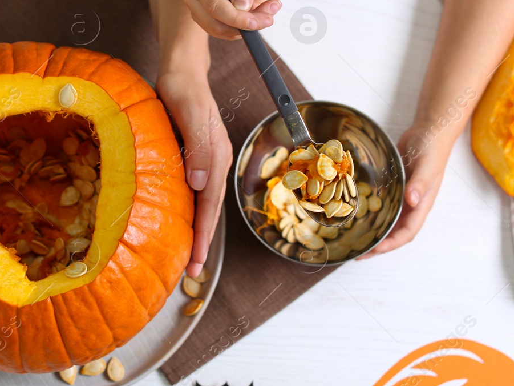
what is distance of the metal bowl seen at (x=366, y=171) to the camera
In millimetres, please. Roughly 651 mm.
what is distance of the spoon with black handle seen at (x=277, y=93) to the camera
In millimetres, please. Roughly 563 mm.
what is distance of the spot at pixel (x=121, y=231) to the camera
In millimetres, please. Roughly 500 mm.
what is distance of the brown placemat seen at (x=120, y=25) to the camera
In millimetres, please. Roughly 686 mm.
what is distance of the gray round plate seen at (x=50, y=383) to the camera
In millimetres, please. Roughly 607 mm.
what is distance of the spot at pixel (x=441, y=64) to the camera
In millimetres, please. Roughly 683 mm.
